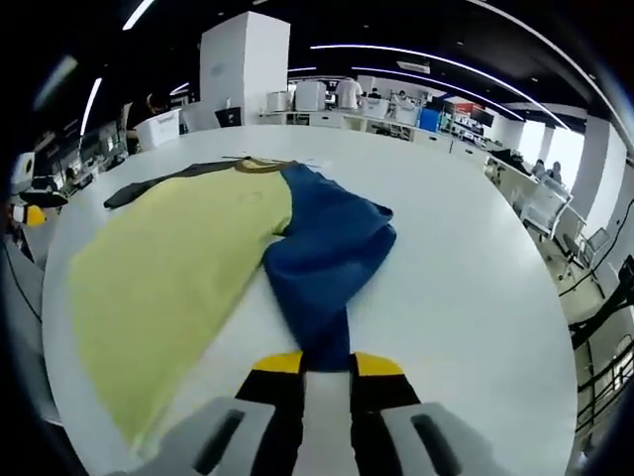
Operator: Estimate depth: the surface at 357,87. I need it in centimetres. Answer in a sentence.
Robot: The depth at the surface at 357,87 is 312.1 cm.
Operator: Given 31 cm, is the surface at 226,242 nearer the camera than that? (Y/N)
Robot: Y
Operator: What's the 3D distance the surface at 290,289 to the surface at 498,262 (centimetres)? Answer in a sentence.
Robot: The surface at 290,289 and the surface at 498,262 are 25.4 cm apart.
Operator: If you measured from the camera, would the surface at 458,232 or the surface at 290,289 be closer? Answer in a sentence.
Robot: Between the surface at 458,232 and the surface at 290,289, the one that comes first in depth is the surface at 290,289.
Operator: Compare the surface at 411,345 with the surface at 359,178: which one is closer to the camera? Answer in a sentence.
Robot: Between the surface at 411,345 and the surface at 359,178, the lens is nearest to the surface at 411,345.
